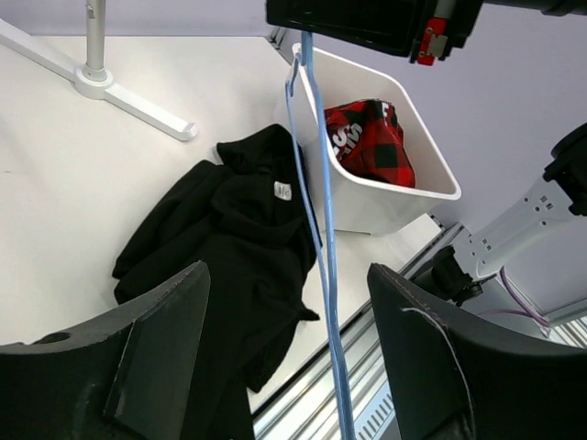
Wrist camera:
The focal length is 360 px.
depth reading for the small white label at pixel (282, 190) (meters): 0.582
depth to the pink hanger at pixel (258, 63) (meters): not in view
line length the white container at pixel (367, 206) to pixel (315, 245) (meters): 0.109
